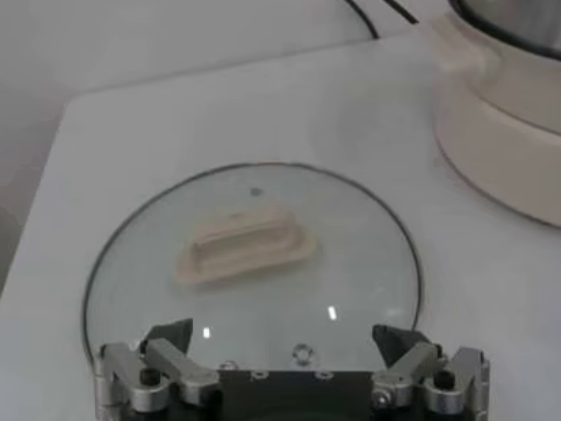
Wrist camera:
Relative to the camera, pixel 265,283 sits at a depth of 36.1 centimetres.
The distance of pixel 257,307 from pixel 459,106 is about 25.4 centimetres.
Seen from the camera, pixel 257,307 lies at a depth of 34.7 centimetres.
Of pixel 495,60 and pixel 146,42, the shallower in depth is pixel 495,60.
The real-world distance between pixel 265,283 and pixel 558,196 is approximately 24.5 centimetres.
